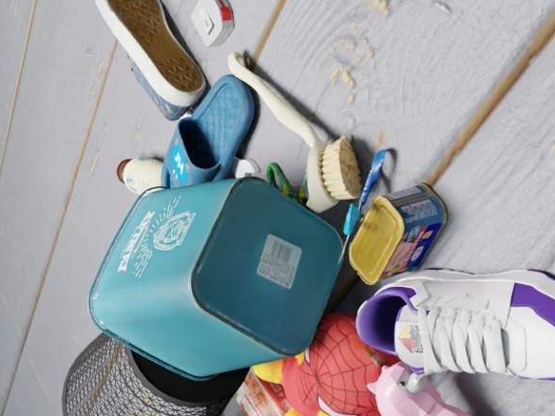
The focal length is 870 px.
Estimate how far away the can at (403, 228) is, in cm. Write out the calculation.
Edge pixels: (426, 184), (368, 285)
True span parallel to the image plane ≈ 11.5 cm
Span in the image = √((426 - 368)² + (285 - 184)²) = 116 px
Distance = focal length · true span / span in the image = 870 · 11.5 / 116 = 86.2 cm
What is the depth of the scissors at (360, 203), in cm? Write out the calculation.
Edge pixels: (387, 149), (343, 243)
True span parallel to the image plane ≈ 10.5 cm
Span in the image = √((387 - 343)² + (243 - 149)²) = 104 px
Distance = focal length · true span / span in the image = 870 · 10.5 / 104 = 87.8 cm
